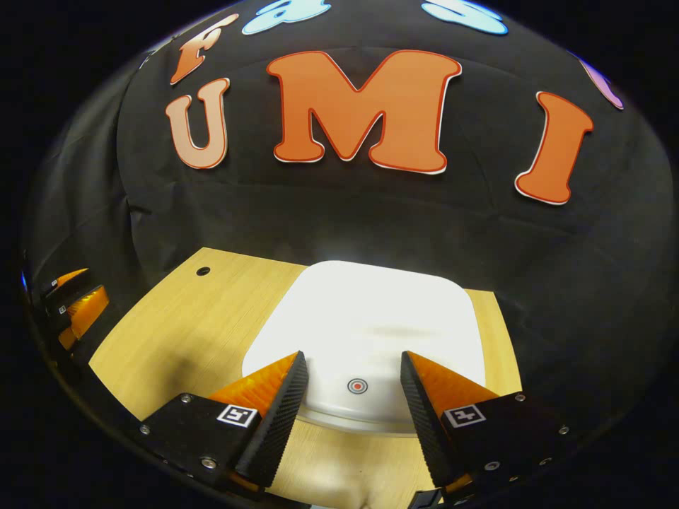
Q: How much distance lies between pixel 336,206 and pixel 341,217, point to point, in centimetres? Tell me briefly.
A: Approximately 3.3 cm.
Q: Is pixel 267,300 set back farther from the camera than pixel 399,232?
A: Yes
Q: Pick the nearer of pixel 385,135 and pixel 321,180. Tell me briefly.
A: The closer one is pixel 385,135.
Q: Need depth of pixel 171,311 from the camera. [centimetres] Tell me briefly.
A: I'd estimate 53.9 cm.
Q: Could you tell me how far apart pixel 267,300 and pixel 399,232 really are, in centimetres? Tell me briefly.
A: Around 40.8 cm, point to point.
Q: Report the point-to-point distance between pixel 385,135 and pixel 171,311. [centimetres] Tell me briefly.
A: My estimate is 76.9 cm.
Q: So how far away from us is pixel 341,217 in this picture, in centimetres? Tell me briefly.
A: Looks like 52.4 cm.
